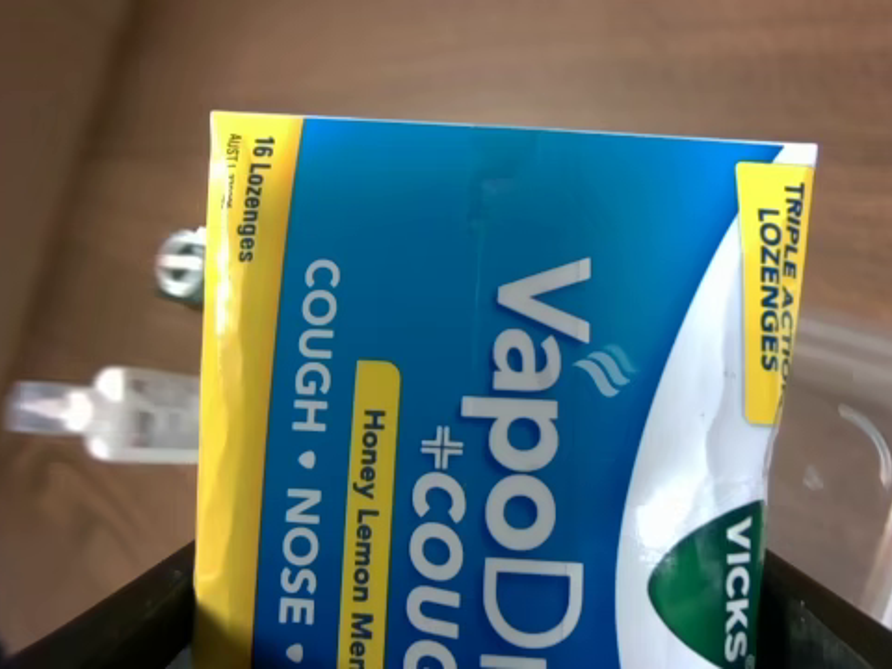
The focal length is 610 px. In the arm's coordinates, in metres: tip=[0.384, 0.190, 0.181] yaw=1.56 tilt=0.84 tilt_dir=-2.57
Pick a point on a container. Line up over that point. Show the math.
Container: at (891, 448)
Going straight down, the gripper lands at: (489, 553)
Offset right in the image ~ 0.060 m
Offset up in the image ~ 0.025 m
Image right, in the arm's axes = (cos(yaw), sin(yaw)) = (cos(1.56), sin(1.56)) = (0.011, 1.000)
Image up, in the arm's axes = (-sin(yaw), cos(yaw)) = (-1.000, 0.011)
Move = offset right * image right + offset up * image up = 0.060 * (0.011, 1.000) + 0.025 * (-1.000, 0.011) = (-0.024, 0.060) m
Target = tip + move = (0.384, 0.190) + (-0.024, 0.060) = (0.360, 0.250) m
Distance to move = sqrt((-0.024)**2 + 0.060**2) = 0.065 m
Lined up already (within 0.02 m)? 0.065 >= 0.02, so no
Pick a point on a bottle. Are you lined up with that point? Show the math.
Bottle: at (134, 415)
Going straight down, the gripper lands at: (489, 553)
Offset right in the image ~ -0.350 m
Offset up in the image ~ 0.052 m
Image right, in the arm's axes = (cos(yaw), sin(yaw)) = (cos(1.56), sin(1.56)) = (0.011, 1.000)
Image up, in the arm's axes = (-sin(yaw), cos(yaw)) = (-1.000, 0.011)
Move = offset right * image right + offset up * image up = -0.350 * (0.011, 1.000) + 0.052 * (-1.000, 0.011) = (-0.056, -0.349) m
Target = tip + move = (0.384, 0.190) + (-0.056, -0.349) = (0.328, -0.159) m
Distance to move = sqrt((-0.056)**2 + (-0.349)**2) = 0.353 m
Lined up (within 0.02 m)? 0.353 >= 0.02, so no
